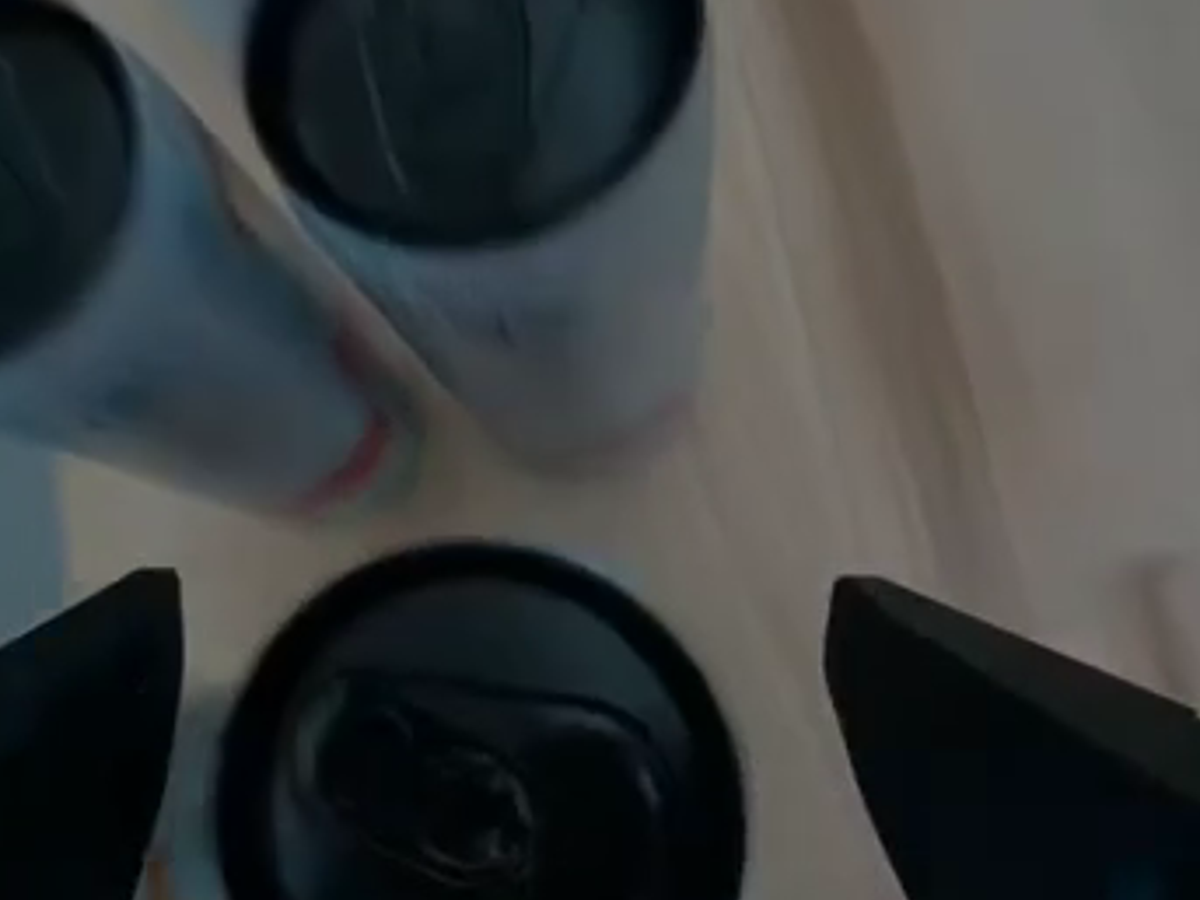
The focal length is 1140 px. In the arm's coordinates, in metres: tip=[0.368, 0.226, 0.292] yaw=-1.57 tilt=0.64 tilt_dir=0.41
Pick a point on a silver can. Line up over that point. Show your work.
Silver can: pixel (481, 796)
Spot straight below the gripper: (551, 640)
Error right in the picture ≈ -0.007 m
Error up in the picture ≈ -0.015 m
Picture right, in the arm's axes = (cos(yaw), sin(yaw)) = (cos(-1.57), sin(-1.57)) = (0.001, -1.000)
Picture up, in the arm's axes = (-sin(yaw), cos(yaw)) = (1.000, 0.001)
Move = error right * picture right + error up * picture up = -0.007 * (0.001, -1.000) + (-0.015) * (1.000, 0.001) = (-0.015, 0.007) m
New position = tip + move = (0.368, 0.226) + (-0.015, 0.007) = (0.353, 0.233) m
Distance to move = sqrt((-0.015)^2 + 0.007^2) = 0.017 m
Lined up before moving (within 0.02 m)? 0.017 < 0.02, so yes
